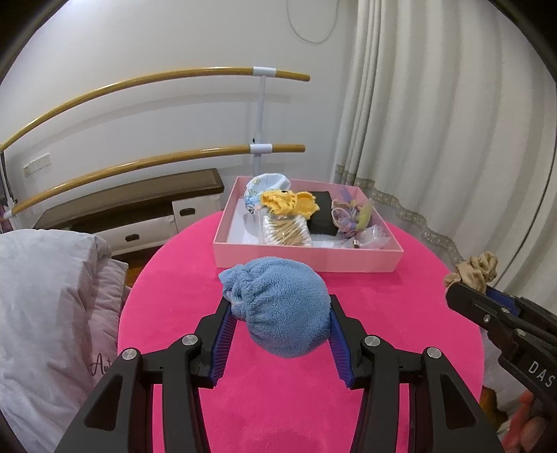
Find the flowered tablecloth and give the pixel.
I can't tell, because I don't see any flowered tablecloth.
Locate the black block and estimate the distance from the camera (mm).
(324, 213), 432 mm
Locate the cream curtain and estimate the distance from the camera (mm).
(435, 139), 842 mm
Find a patterned pale-blue cloth. Give the pixel, then the depth in mm.
(265, 188), 415 mm
